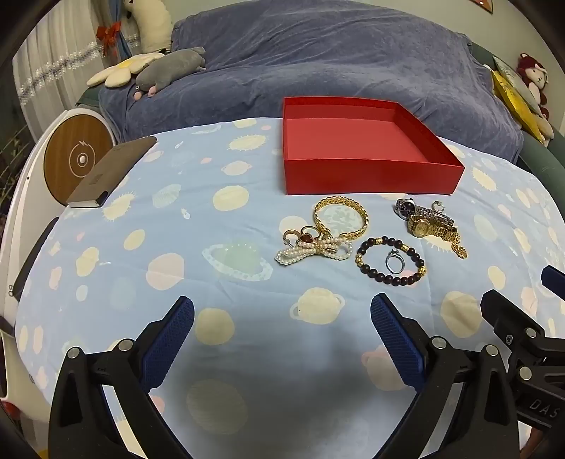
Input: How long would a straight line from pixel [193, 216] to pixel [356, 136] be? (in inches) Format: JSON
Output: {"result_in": 11.6}
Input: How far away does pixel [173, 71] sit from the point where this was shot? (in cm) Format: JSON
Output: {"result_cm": 76.5}
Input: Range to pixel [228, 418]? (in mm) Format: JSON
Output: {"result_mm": 118}
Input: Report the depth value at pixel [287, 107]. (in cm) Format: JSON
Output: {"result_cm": 37.4}
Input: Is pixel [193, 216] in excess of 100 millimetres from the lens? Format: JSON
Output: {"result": true}
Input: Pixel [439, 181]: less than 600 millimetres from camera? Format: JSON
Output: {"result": true}
